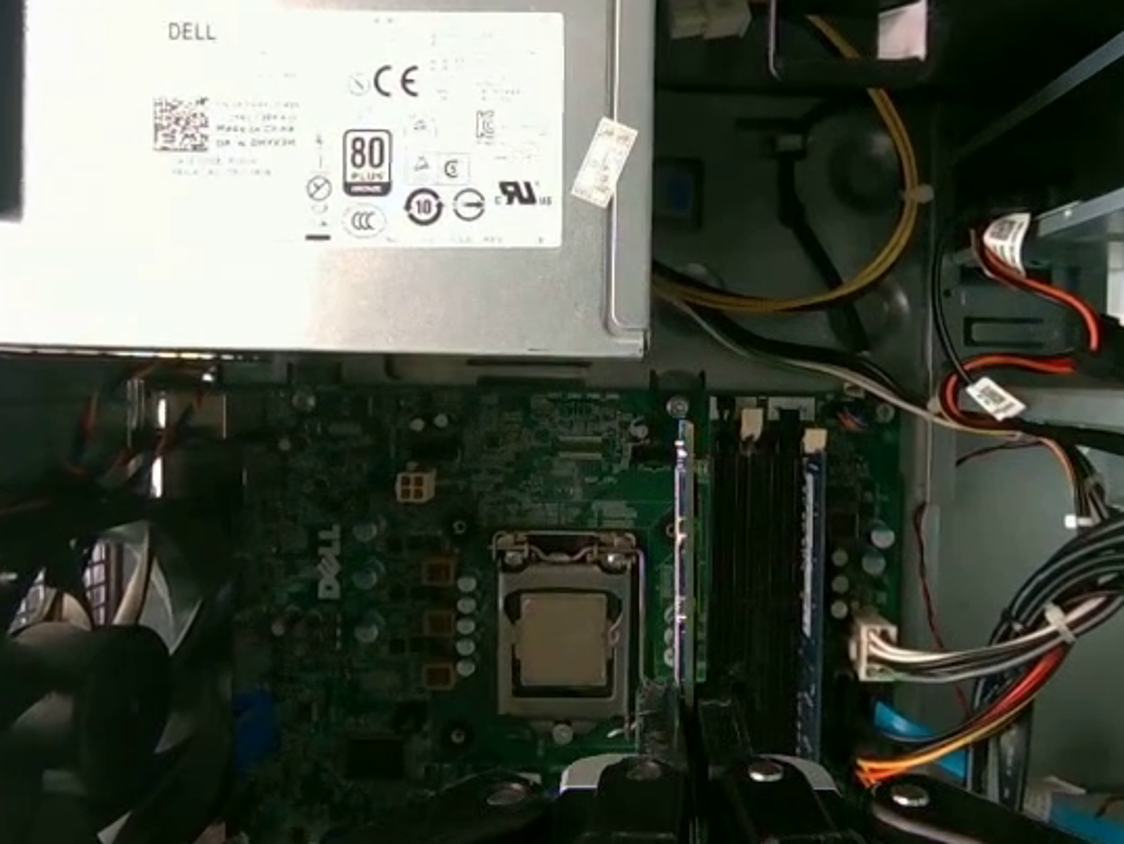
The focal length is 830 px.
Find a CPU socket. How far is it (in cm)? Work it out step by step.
Location: (571, 588)
Opposite edges: (567, 531), (567, 721)
Span in the image = 721 - 531 = 190 px
True span ~ 6.6 cm
Distance from the camera = focal length * true span / span in the image = 830 * 6.6 / 190 = 28.8 cm
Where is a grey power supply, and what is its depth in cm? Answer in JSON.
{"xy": [320, 128], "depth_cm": 14.9}
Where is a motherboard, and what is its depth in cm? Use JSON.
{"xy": [475, 567], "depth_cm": 29.0}
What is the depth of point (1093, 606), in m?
0.236
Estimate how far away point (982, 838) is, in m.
0.088
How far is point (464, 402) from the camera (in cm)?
29.2
